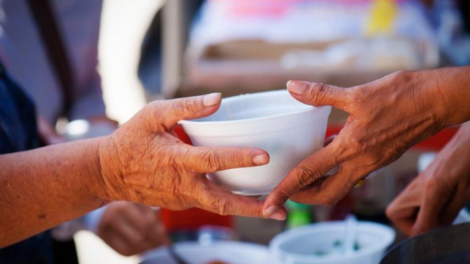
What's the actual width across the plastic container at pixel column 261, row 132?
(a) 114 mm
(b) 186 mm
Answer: (a) 114 mm
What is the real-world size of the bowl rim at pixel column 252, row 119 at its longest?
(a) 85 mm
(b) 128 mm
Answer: (b) 128 mm
